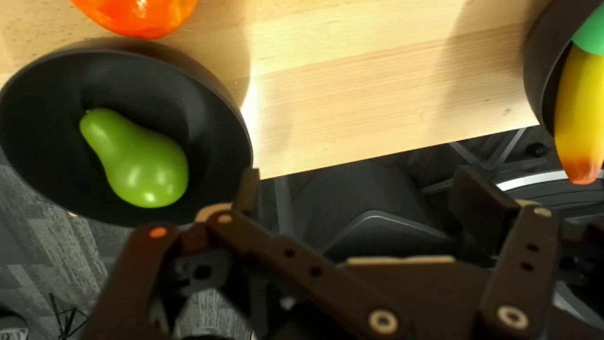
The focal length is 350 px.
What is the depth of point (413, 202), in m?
1.082
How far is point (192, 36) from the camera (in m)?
0.261
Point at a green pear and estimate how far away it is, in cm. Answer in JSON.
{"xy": [142, 162], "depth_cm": 24.9}
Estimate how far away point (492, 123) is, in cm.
34.6
